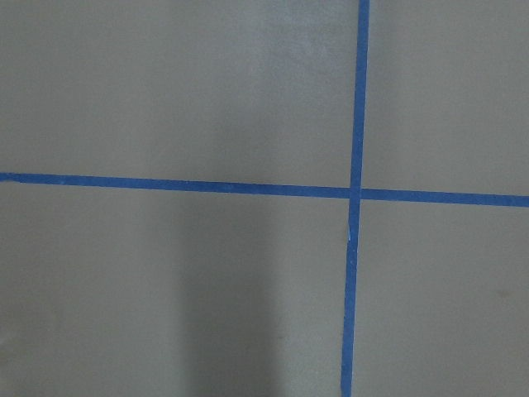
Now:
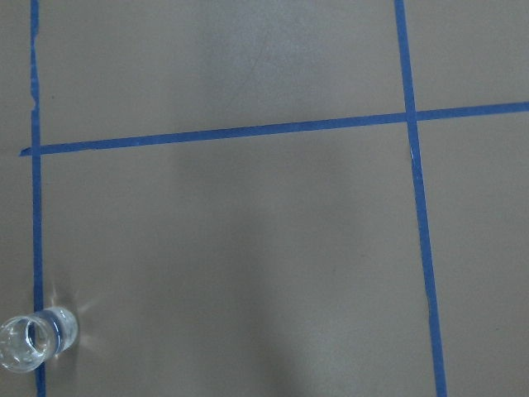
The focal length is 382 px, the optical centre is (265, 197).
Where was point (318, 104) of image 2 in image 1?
[257, 166]
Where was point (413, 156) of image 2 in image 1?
[350, 238]
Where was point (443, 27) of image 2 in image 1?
[405, 98]
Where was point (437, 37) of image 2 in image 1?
[397, 109]
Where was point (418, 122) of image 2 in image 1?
[362, 201]
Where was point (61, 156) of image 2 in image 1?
out of view
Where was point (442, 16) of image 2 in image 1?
[406, 86]
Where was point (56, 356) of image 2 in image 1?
out of view
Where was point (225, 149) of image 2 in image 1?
[153, 201]
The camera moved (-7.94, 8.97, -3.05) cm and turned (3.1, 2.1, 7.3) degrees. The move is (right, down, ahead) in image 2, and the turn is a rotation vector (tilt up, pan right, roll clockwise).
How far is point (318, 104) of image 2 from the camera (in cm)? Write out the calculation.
Same point in image 1: (257, 166)
Lens distortion: small
Without the rotation = (257, 166) rotated by (-3.1, -2.1, -7.3) degrees = (240, 189)
Shift in y = 189 − 104 = 85 px
Pixels from centre = 189 − 197 = -8 px
Depth = (focal length × move down − pixels from centre × move ahead) ÷ shift = (382 × 8.97 − (-8) × (-3.05)) ÷ 85 = (3426.54 − 24.4) ÷ 85 = 3402.14 ÷ 85 = 40.0 cm
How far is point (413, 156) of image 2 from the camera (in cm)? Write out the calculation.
Same point in image 1: (350, 238)
Lens distortion: small
Without the rotation = (350, 238) rotated by (-3.1, -2.1, -7.3) degrees = (342, 248)
Shift in y = 248 − 156 = 92 px
Pixels from centre = 248 − 197 = 51 px
Depth = (focal length × move down − pixels from centre × move ahead) ÷ shift = (382 × 8.97 − 51 × (-3.05)) ÷ 92 = (3426.54 − (-155.55)) ÷ 92 = 3582.09 ÷ 92 = 38.9 cm
